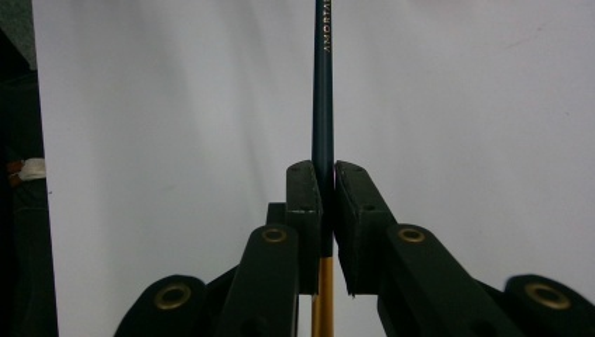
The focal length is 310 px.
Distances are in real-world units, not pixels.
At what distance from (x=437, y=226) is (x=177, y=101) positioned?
199mm

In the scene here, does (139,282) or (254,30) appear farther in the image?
(254,30)

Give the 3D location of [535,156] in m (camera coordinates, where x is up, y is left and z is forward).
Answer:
(0.009, -0.183, 0.232)

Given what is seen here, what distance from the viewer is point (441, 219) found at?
21.0 cm

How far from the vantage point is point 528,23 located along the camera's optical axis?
269 mm

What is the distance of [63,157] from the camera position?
194 millimetres

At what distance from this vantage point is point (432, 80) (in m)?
0.241

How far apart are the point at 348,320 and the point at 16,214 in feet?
0.894

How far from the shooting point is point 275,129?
0.215 metres

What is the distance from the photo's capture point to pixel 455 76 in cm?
24.5

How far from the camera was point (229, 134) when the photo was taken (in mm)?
210

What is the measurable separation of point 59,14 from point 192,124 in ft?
0.430

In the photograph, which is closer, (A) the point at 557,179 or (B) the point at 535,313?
(B) the point at 535,313

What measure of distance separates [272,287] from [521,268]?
0.223 metres

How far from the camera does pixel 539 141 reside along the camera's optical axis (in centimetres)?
23.6

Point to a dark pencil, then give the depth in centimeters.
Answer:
[323,84], 9.1 centimeters

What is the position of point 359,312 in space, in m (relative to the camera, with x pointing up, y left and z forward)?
(-0.089, -0.039, 0.187)

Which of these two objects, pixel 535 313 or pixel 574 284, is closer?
pixel 535 313
